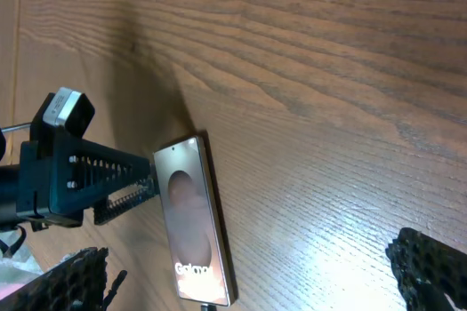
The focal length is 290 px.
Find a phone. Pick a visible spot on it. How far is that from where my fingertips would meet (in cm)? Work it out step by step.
Where the fingertips would meet: pixel (237, 264), depth ~ 9.5 cm
Phone: pixel (200, 267), depth ~ 27.9 cm
Forward = object depth - fingertip depth = 27.9 - 9.5 = 18.4 cm
Right of the fingertips ~ -3.6 cm
Down from the fingertips ~ 7.1 cm
Straight-line distance = sqrt(forward**2 + right**2 + down**2) = sqrt(18.4**2 + (-3.6)**2 + 7.1**2) = 20.0 cm
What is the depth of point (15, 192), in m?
0.239
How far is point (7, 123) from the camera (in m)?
0.648
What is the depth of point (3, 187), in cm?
23.9
